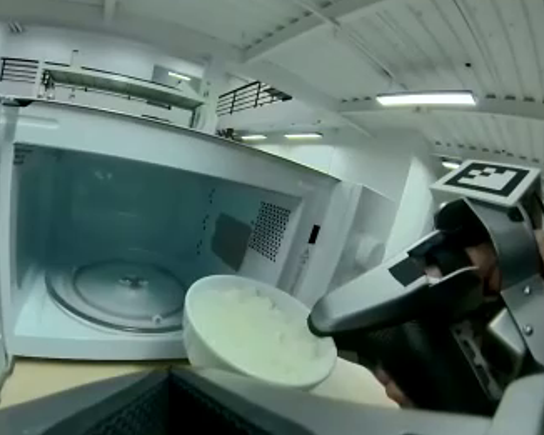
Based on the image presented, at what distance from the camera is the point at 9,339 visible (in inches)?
5.04

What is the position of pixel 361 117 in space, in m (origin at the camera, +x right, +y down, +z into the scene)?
(1.715, -1.821, 4.865)

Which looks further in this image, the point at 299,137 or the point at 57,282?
the point at 299,137

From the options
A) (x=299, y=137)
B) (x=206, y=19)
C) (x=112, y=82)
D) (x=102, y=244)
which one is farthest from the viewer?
(x=299, y=137)

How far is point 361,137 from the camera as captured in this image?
5.44m

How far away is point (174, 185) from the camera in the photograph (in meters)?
0.46

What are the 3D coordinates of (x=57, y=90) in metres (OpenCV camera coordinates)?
(-2.236, -1.574, 2.023)

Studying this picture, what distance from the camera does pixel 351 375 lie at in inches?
14.90

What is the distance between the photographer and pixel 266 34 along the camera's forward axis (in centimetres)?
296.9

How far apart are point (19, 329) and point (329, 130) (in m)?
6.37

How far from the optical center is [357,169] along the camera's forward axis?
17.941 feet

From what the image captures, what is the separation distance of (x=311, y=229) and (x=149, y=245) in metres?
0.31

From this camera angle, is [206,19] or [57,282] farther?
[206,19]

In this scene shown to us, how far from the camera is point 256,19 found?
2.66m

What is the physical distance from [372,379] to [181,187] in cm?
48.1

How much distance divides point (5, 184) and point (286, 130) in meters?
6.48

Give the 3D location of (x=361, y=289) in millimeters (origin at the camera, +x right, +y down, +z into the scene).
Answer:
(58, 44, 166)

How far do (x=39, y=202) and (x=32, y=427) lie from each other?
1.172 ft

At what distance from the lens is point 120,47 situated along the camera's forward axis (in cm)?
358.1

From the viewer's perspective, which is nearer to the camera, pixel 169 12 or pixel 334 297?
pixel 334 297

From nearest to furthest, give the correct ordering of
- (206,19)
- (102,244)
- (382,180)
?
(102,244)
(206,19)
(382,180)

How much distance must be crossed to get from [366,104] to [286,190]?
184.08 inches

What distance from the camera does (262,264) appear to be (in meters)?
0.33
